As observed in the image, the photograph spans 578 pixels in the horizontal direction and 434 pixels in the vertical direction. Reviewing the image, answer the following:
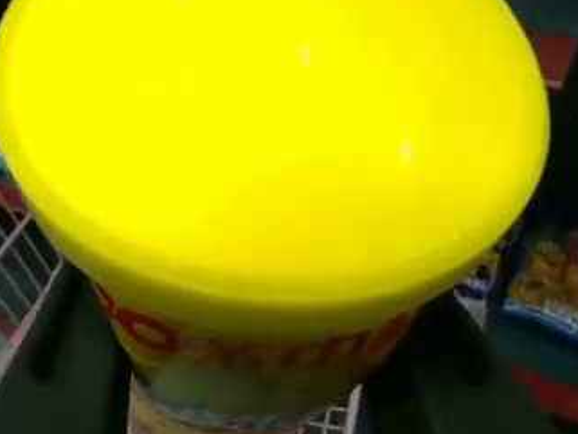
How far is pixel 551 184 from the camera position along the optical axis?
3.000 feet

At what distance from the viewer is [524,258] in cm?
84.2

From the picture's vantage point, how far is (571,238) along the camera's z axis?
87.4 cm

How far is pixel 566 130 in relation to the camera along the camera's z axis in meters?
0.863

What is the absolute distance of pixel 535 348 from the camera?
30.55 inches

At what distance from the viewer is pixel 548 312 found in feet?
2.563
